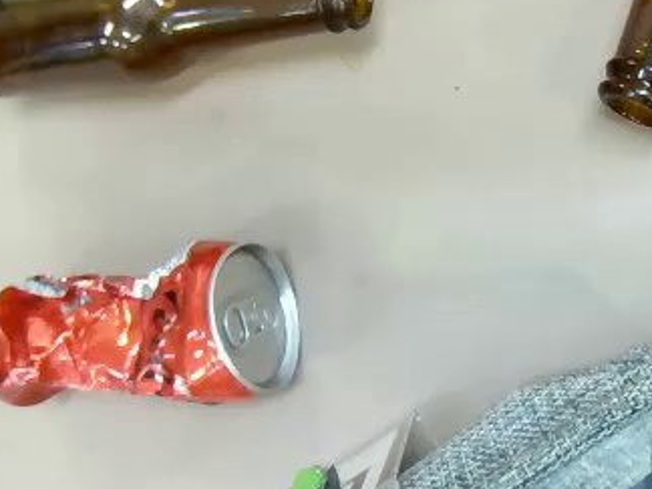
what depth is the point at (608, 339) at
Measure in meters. roughly 0.223 m
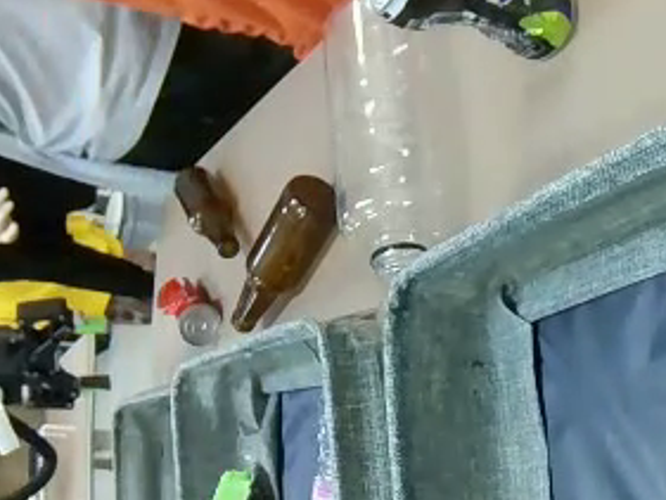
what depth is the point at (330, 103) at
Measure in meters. roughly 0.831 m
